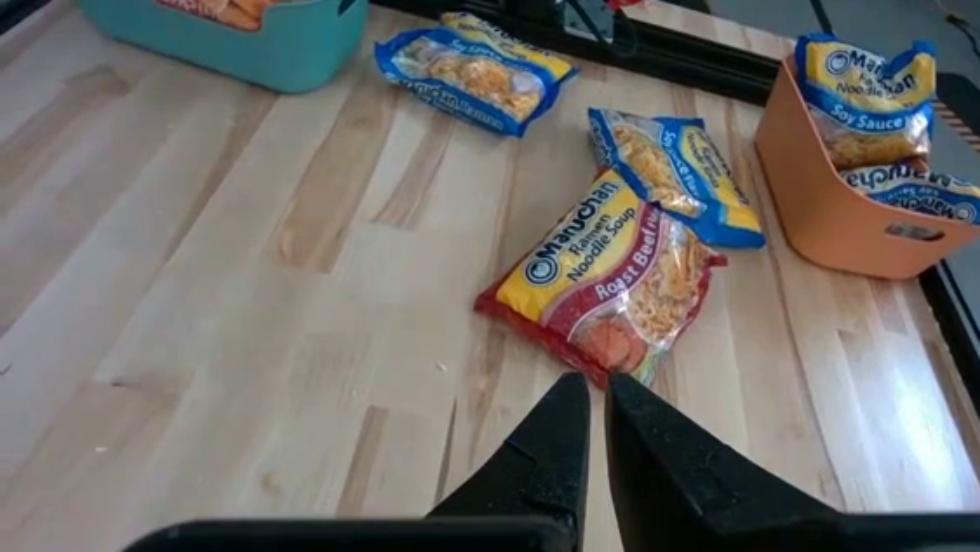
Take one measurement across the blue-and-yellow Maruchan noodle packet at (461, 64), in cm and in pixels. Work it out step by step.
Actual span ≈ 14.1 cm
Opposite edges: (400, 35), (549, 107)
Apparent span = √((549 - 400)² + (107 - 35)²) = 165 px
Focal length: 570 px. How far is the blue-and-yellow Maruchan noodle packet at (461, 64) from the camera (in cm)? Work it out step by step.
Distance from the camera = focal length × actual span / apparent span = 570 × 14.1 / 165 = 48.7 cm
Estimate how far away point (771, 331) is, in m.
0.40
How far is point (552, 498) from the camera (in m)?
0.06
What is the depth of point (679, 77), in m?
0.58
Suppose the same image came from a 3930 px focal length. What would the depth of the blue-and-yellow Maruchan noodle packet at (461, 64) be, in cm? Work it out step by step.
Distance from the camera = focal length × actual span / apparent span = 3930 × 14.1 / 165 = 335.8 cm
